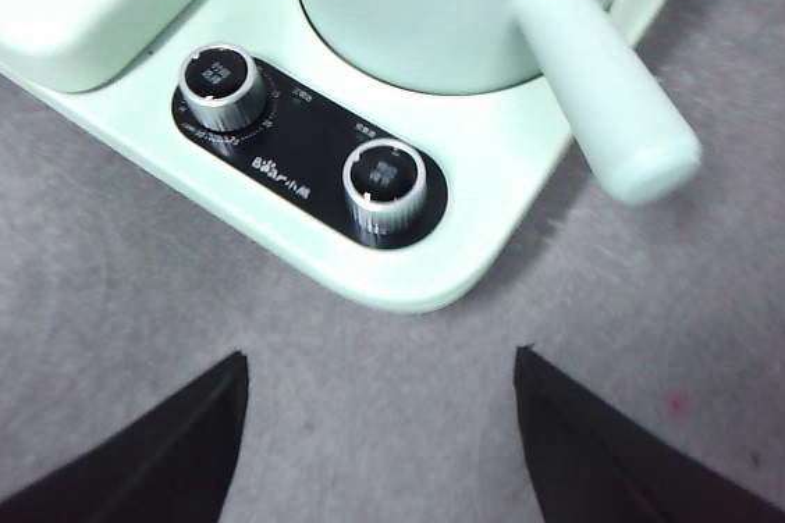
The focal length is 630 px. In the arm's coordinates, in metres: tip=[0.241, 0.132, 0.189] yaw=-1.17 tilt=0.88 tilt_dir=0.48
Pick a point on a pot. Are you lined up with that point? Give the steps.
Pot: pixel (443, 13)
Where the gripper would land, going straight down: (412, 476)
Error right in the picture: about 0.018 m
Error up in the picture: about 0.147 m
Picture right, in the arm's axes = (cos(yaw), sin(yaw)) = (cos(-1.17), sin(-1.17)) = (0.390, -0.921)
Picture up, in the arm's axes = (-sin(yaw), cos(yaw)) = (0.921, 0.390)
Move = error right * picture right + error up * picture up = 0.018 * (0.390, -0.921) + 0.147 * (0.921, 0.390) = (0.142, 0.041) m
New position = tip + move = (0.241, 0.132) + (0.142, 0.041) = (0.383, 0.173) m
Distance to move = sqrt(0.142^2 + 0.041^2) = 0.148 m
Lined up (within 0.02 m)? 0.148 >= 0.02, so no
